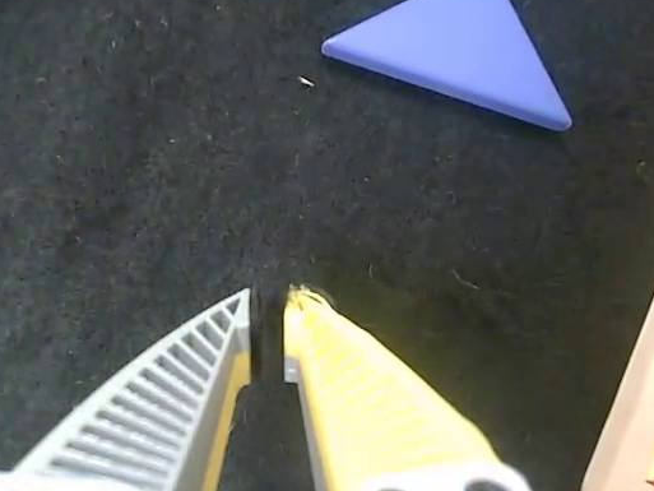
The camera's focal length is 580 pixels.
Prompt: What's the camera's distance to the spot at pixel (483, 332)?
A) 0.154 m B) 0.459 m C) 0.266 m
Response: A

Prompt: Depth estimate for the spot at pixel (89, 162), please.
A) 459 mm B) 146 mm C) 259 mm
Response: B

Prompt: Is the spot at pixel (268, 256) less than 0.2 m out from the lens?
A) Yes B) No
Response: A

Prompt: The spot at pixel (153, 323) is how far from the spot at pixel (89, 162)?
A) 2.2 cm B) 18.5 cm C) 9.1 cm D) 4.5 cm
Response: D

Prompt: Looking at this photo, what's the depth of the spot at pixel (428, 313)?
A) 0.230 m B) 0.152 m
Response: B

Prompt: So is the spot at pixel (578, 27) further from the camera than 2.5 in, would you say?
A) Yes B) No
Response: A

